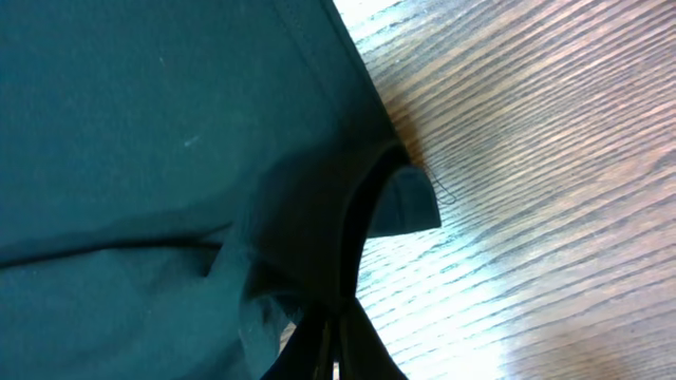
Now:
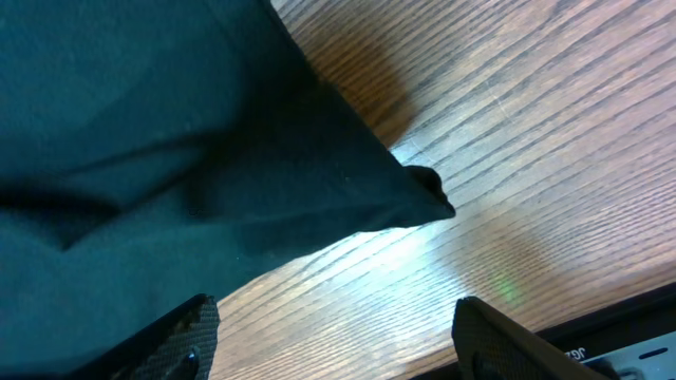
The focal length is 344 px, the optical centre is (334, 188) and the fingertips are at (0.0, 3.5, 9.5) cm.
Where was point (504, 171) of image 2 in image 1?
[595, 297]
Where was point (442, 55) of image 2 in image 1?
[543, 192]
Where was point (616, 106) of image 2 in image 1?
out of view
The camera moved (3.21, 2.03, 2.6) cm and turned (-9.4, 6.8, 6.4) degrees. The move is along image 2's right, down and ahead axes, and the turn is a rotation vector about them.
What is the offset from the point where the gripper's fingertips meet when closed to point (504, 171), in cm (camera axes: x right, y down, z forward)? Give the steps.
Same point in image 1: (595, 297)
Lens distortion: small
Without the rotation = (595, 297) rotated by (9.4, -6.8, -6.4) degrees = (536, 208)
Disparity in y = 208 − 171 = 37 px
Pixels from centre = 208 − 188 = 20 px
Depth = (focal length × move down − pixels from centre × move ahead) / disparity = (344 × 2.03 − 20 × 2.6) / 37 = (698.32 − 52) / 37 = 646.32 / 37 = 17.5 cm
Right of the camera = (x − centre x) × depth / focal length = (504 − 334) × 17.5 / 344 = 8.6 cm
Down from the camera = (y − centre y) × depth / focal length = (171 − 188) × 17.5 / 344 = -0.9 cm
Offset = (right, down, depth) − fingertips = (8.6, -0.9, 17.5) − (0.0, 3.5, 9.5) = (8.6, -4.4, 8.0) cm
Between the fingers? no
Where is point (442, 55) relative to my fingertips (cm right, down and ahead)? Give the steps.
Same point in image 1: (543, 192)
Lens distortion: small
Without the rotation = (543, 192) rotated by (9.4, -6.8, -6.4) degrees = (490, 116)
Disparity in y = 116 − 55 = 61 px
Pixels from centre = 116 − 188 = -72 px
Depth = (focal length × move down − pixels from centre × move ahead) / disparity = (344 × 2.03 − (-72) × 2.6) / 61 = (698.32 − (-187.2)) / 61 = 885.52 / 61 = 14.5 cm
Right of the camera = (x − centre x) × depth / focal length = (442 − 334) × 14.5 / 344 = 4.6 cm
Down from the camera = (y − centre y) × depth / focal length = (55 − 188) × 14.5 / 344 = -5.6 cm
Offset = (right, down, depth) − fingertips = (4.6, -5.6, 14.5) − (0.0, 3.5, 9.5) = (4.6, -9.1, 5.0) cm
Between the fingers? no
